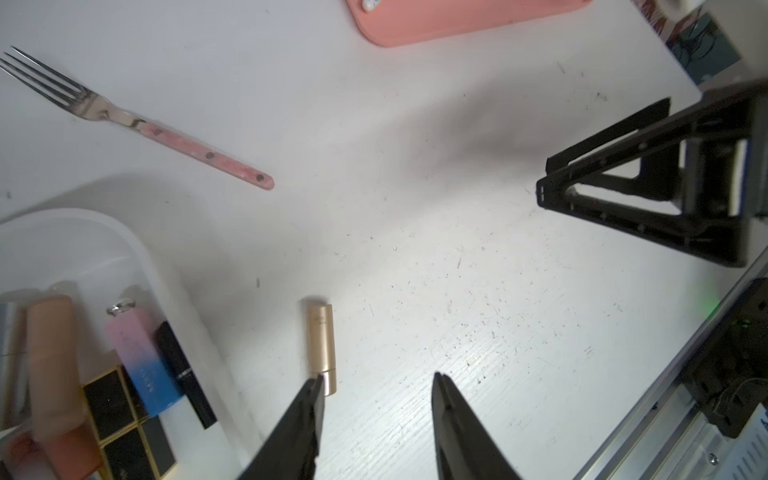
Prompt: Trimming one side off the image so that the pink handle stays in, which side goes, the left or right?
Response: Right

Prompt: In a left-right flipped copy of this image, is the pink handle to the left or right of the gripper?
Response: Right

